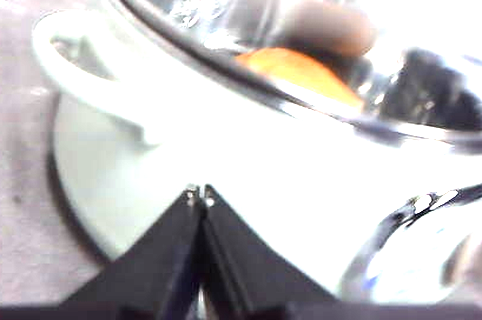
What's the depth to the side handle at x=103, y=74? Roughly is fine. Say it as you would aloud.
two hundred twenty-five millimetres

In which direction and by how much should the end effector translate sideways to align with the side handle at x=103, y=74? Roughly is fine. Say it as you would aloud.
forty-one millimetres to the left

